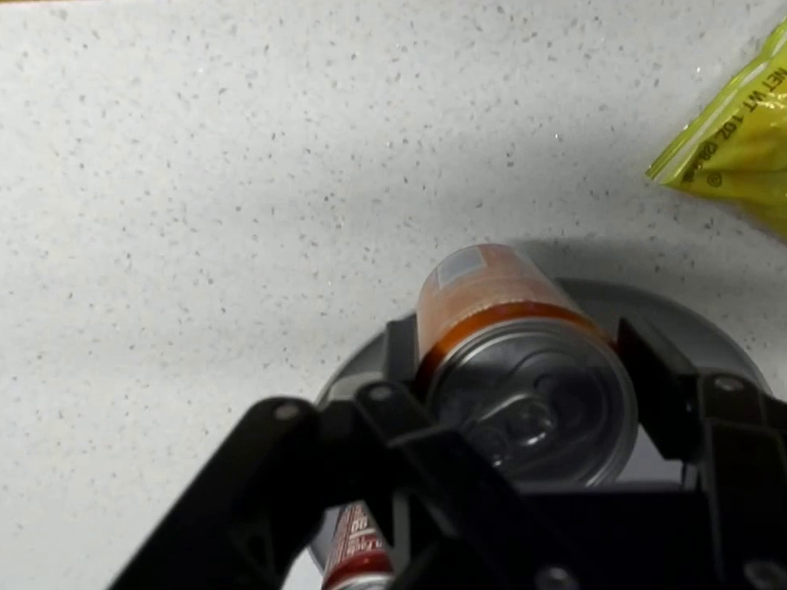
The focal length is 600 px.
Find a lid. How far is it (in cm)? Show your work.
Pixel: (531, 386)
Edge pixels: (469, 338), (623, 466)
Apparent size = √((623 − 469)² + (466 − 338)²) = 200 px
Physical size ≈ 5.3 cm
Depth = focal length × physical size / apparent size = 600 × 5.3 / 200 = 15.9 cm
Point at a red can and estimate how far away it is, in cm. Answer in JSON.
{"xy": [357, 562], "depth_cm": 24.0}
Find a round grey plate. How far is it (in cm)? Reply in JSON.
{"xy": [611, 301], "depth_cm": 29.3}
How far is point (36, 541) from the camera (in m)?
0.367
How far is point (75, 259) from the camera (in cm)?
29.6
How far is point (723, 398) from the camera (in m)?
0.121
